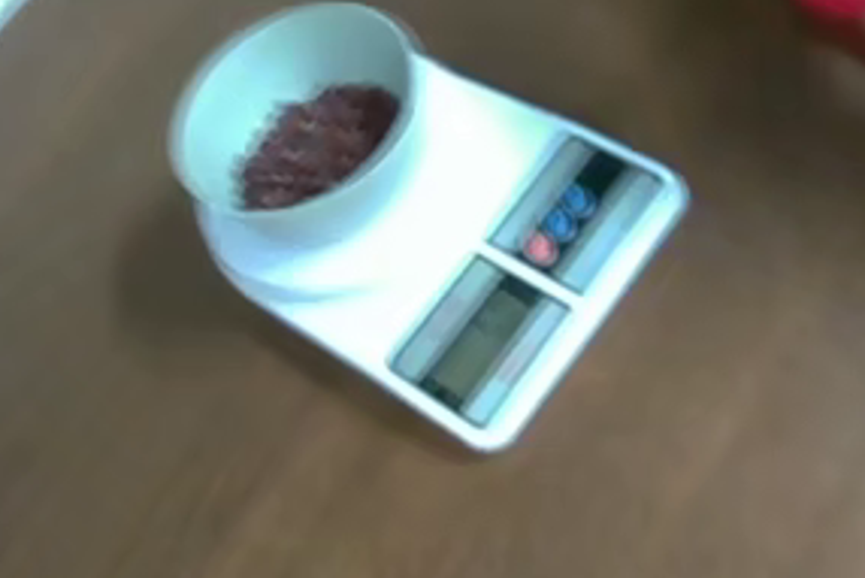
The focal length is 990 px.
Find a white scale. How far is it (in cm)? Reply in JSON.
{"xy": [458, 298], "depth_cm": 44.3}
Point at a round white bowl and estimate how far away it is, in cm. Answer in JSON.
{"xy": [325, 46], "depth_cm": 48.6}
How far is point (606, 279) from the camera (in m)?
0.43
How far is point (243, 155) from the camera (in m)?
0.49
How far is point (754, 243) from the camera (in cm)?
42.8
